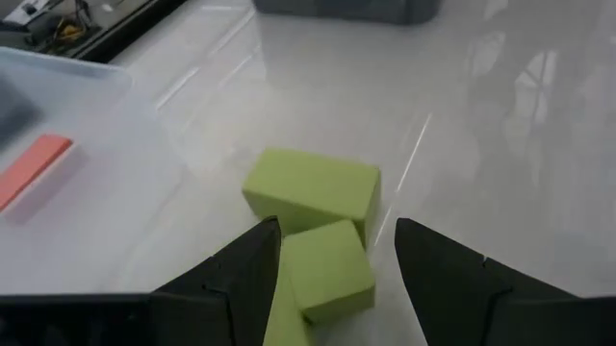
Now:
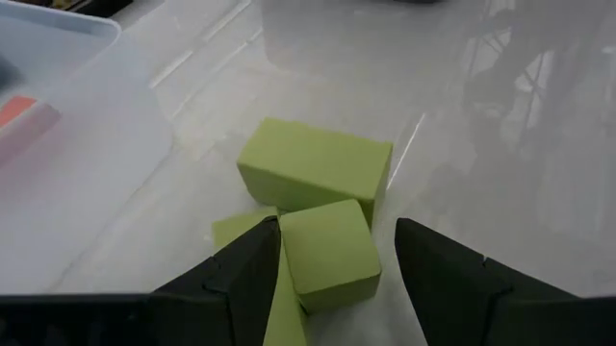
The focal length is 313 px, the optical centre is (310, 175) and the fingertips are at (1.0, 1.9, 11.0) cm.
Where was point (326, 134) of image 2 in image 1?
[321, 160]
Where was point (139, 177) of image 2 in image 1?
[154, 203]
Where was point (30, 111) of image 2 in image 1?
[67, 153]
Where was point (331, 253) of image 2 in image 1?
[329, 270]
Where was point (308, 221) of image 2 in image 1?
[308, 242]
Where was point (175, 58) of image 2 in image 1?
[179, 77]
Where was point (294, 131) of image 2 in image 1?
[292, 158]
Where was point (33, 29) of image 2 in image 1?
[55, 76]
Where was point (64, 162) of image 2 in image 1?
[90, 194]
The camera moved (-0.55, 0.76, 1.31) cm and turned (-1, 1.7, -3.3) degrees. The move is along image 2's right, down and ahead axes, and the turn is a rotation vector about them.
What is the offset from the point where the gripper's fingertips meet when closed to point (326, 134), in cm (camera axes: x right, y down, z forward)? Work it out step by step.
Match in image 1: (321, 160)
Lens distortion: small
With the camera's turn undone = (321, 160) rotated by (1, -1.7, 3.3) degrees = (313, 155)
Shift in y = 155 - 134 = 21 px
Pixels from centre = 155 - 175 = -20 px
Depth = (focal length * move down - pixels from centre * move ahead) / shift = (313 * 0.76 - (-20) * 1.31) / 21 = (237.88 - (-26.2)) / 21 = 264.08 / 21 = 12.6 cm
Right of the camera = (x - centre x) * depth / focal length = (326 - 310) * 12.6 / 313 = 0.6 cm
Down from the camera = (y - centre y) * depth / focal length = (134 - 175) * 12.6 / 313 = -1.7 cm
Offset = (right, down, depth) - fingertips = (0.6, -1.7, 12.6) - (1.0, 1.9, 11.0) = (-0.4, -3.6, 1.6) cm
Between the fingers? no
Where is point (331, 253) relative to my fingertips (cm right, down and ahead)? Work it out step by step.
Match in image 1: (329, 270)
Lens distortion: small
With the camera's turn undone = (329, 270) rotated by (1, -1.7, 3.3) degrees = (314, 265)
Shift in x = 314 - 331 = -17 px
Pixels from centre = 314 - 310 = 4 px
Depth = (focal length * move right - pixels from centre * move ahead) / shift = (313 * (-0.55) - 4 * 1.31) / (-17) = (-172.15 - 5.24) / (-17) = -177.39 / (-17) = 10.4 cm
Right of the camera = (x - centre x) * depth / focal length = (331 - 310) * 10.4 / 313 = 0.7 cm
Down from the camera = (y - centre y) * depth / focal length = (253 - 175) * 10.4 / 313 = 2.6 cm
Offset = (right, down, depth) - fingertips = (0.7, 2.6, 10.4) - (1.0, 1.9, 11.0) = (-0.3, 0.7, -0.6) cm
Between the fingers? yes
